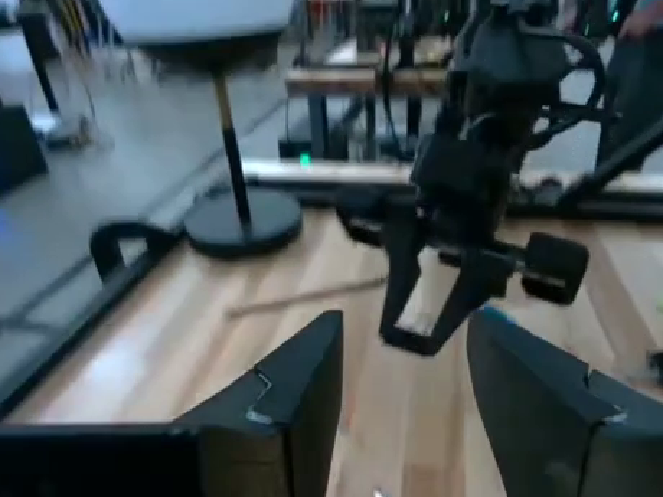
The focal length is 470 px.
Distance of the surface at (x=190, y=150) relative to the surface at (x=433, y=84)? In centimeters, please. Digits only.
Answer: 270.4
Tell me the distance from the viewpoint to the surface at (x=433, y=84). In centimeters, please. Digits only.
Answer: 151.2
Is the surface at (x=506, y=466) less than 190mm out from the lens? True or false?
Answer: true
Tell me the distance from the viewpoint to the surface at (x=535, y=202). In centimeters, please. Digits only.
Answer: 62.5
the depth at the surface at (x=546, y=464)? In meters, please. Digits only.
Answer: 0.067
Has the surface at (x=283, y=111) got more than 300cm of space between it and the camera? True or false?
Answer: true
